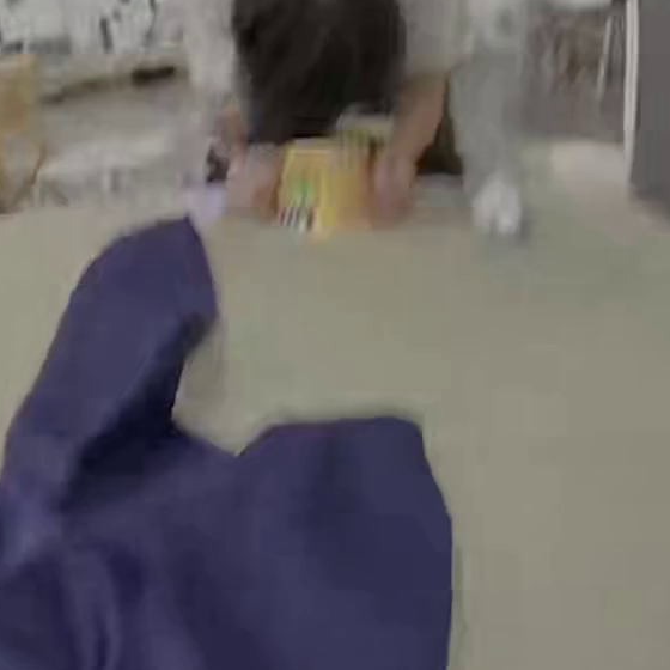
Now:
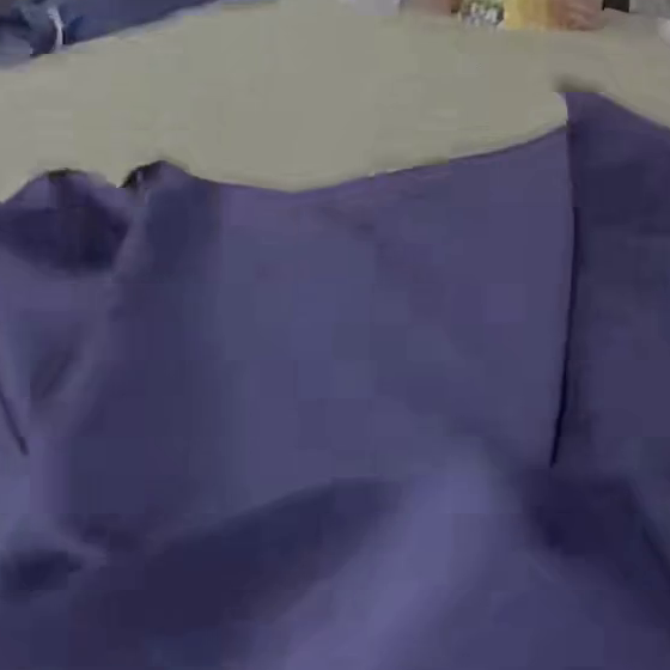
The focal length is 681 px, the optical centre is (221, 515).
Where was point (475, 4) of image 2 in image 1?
[288, 210]
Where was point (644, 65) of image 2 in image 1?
[439, 263]
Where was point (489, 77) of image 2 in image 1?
[265, 324]
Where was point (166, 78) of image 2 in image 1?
out of view
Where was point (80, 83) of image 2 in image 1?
out of view
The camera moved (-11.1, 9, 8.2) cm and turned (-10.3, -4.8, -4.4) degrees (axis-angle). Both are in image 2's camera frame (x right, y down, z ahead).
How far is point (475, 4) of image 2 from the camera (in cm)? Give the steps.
Match in image 1: (288, 210)
Lens distortion: too large to triangulate
Depth ≈ 59.8 cm
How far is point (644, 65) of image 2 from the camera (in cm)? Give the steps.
Match in image 1: (439, 263)
Lens distortion: too large to triangulate
Depth ≈ 47.2 cm
